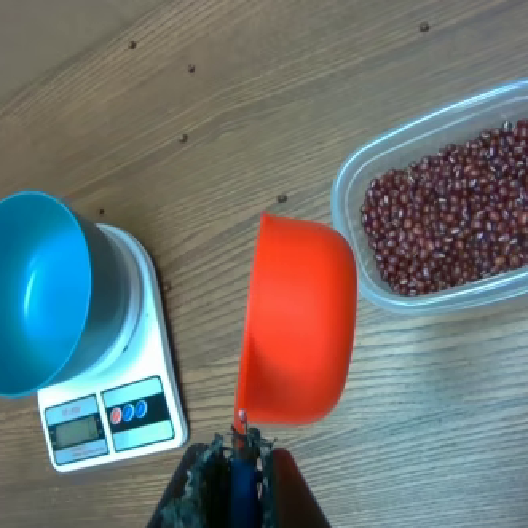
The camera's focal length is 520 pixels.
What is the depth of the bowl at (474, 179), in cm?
31.0
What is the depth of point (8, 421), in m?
0.542
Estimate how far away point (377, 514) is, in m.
0.366
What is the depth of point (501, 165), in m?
0.321
